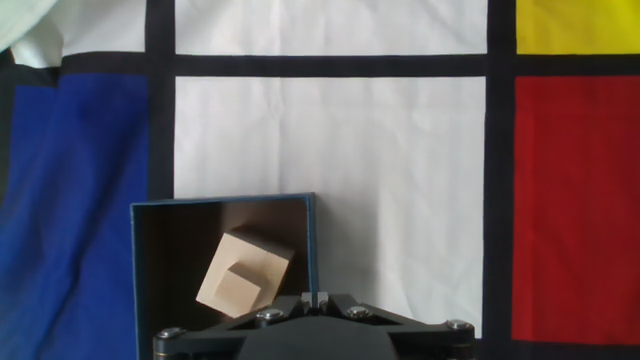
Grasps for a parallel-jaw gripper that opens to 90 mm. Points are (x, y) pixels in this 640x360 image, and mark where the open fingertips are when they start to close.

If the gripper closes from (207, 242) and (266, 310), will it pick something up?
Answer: Yes

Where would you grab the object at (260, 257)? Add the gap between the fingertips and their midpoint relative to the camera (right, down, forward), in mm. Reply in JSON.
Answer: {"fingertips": [[200, 259], [288, 298]], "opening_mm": 81, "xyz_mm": [-66, 86, 376]}

